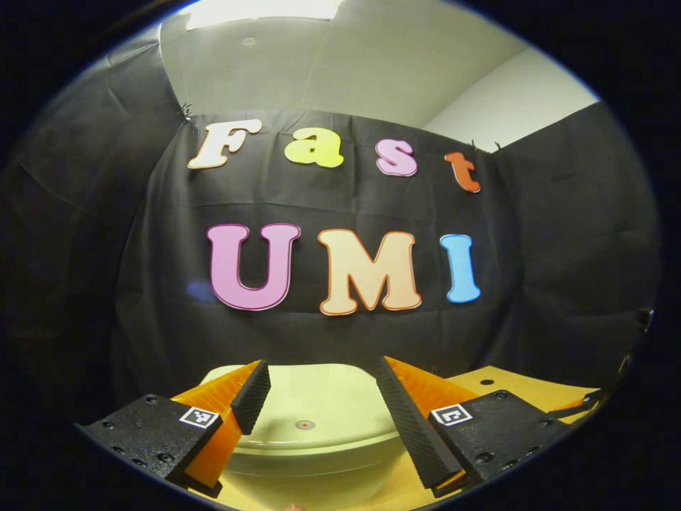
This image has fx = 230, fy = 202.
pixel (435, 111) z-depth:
57.4 inches
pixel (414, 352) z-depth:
26.5 inches
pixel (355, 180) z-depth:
30.2 inches
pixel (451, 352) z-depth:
27.6 inches
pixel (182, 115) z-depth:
26.3 inches
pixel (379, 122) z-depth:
35.1 inches
